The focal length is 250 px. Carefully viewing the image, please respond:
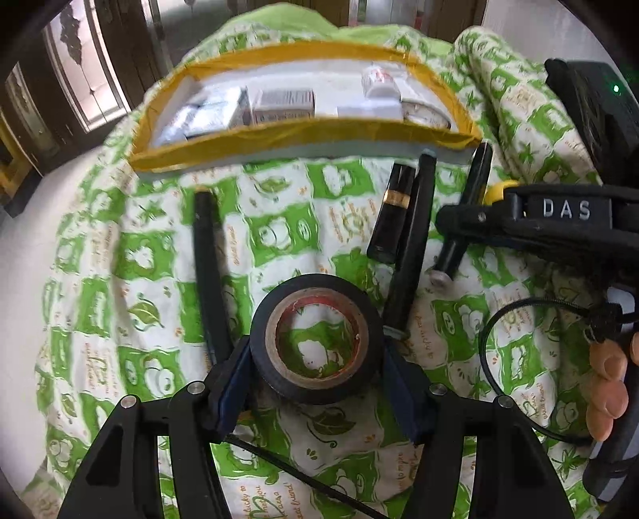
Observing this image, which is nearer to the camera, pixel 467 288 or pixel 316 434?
pixel 316 434

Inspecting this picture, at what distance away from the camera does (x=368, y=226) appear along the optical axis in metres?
0.15

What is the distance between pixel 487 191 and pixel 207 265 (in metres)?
0.21

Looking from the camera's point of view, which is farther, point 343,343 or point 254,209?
point 254,209

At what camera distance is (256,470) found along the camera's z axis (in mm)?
92

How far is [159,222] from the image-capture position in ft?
0.47

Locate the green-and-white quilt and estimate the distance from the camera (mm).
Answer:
(120, 280), 117 mm

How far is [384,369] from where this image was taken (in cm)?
10.3

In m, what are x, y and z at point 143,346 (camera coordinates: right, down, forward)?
(-0.097, 0.041, 0.110)

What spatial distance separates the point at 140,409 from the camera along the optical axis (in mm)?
58

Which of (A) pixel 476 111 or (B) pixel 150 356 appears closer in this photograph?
(B) pixel 150 356

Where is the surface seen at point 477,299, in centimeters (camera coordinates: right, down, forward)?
(10.1, 1.5, 13.0)

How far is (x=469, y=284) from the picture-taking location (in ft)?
0.44

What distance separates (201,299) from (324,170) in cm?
12.2

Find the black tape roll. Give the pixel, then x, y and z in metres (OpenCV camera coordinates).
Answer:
(318, 343), at (0.001, 0.036, 0.124)

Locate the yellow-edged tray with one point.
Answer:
(304, 138)

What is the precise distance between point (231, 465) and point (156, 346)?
7.6cm

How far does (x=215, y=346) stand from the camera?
0.11 meters

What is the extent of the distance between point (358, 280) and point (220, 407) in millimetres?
99

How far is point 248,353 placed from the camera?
0.10 meters
